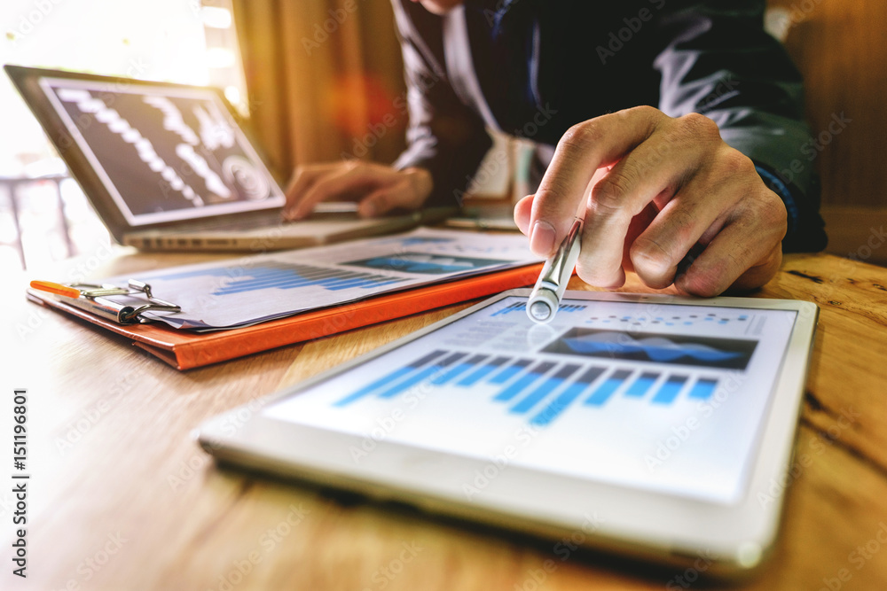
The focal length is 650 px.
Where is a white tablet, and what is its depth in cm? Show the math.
Pixel: (562, 423)
Opposite edges: (199, 431), (797, 414)
Size in the image = sqrt((797 - 199)^2 + (431 - 414)^2) = 598 px
Real size: about 18.5 cm
Depth = focal length * real size / size in the image = 650 * 18.5 / 598 = 20.1 cm
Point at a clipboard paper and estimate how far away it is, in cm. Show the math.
Pixel: (297, 323)
Opposite edges: (31, 299), (538, 274)
Size in the image = sqrt((538 - 31)^2 + (299 - 274)^2) = 508 px
Real size: about 25.0 cm
Depth = focal length * real size / size in the image = 650 * 25.0 / 508 = 32.0 cm
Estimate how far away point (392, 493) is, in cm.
17.4
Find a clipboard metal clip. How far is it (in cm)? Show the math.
Pixel: (109, 306)
Opposite edges: (31, 286), (180, 311)
Size in the image = sqrt((180 - 31)^2 + (311 - 286)^2) = 151 px
Real size: about 8.2 cm
Depth = focal length * real size / size in the image = 650 * 8.2 / 151 = 35.3 cm
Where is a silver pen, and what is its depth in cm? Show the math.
Pixel: (554, 277)
Opposite edges: (535, 321), (580, 220)
Size in the image = sqrt((580 - 535)^2 + (321 - 220)^2) = 111 px
Real size: about 5.0 cm
Depth = focal length * real size / size in the image = 650 * 5.0 / 111 = 29.3 cm
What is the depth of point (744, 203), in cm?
35.3
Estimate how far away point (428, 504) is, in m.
0.170
